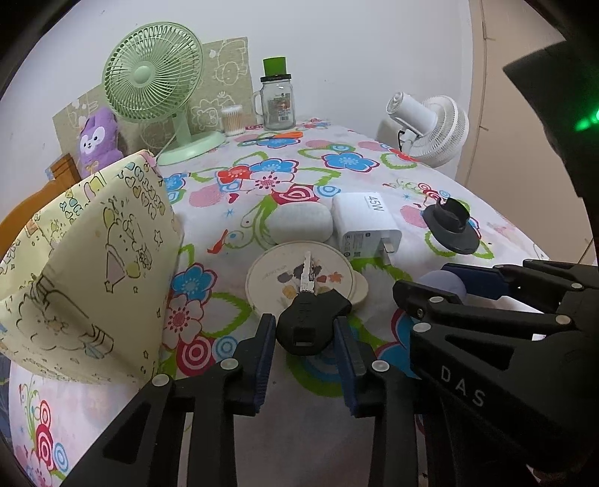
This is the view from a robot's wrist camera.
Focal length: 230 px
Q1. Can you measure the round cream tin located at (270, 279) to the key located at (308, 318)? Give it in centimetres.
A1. 4.5 centimeters

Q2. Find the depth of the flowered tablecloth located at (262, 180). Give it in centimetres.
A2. 27.9 centimeters

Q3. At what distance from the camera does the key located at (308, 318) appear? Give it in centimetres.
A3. 12.0 centimeters

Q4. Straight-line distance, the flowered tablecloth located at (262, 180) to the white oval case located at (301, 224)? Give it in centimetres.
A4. 13.5 centimeters

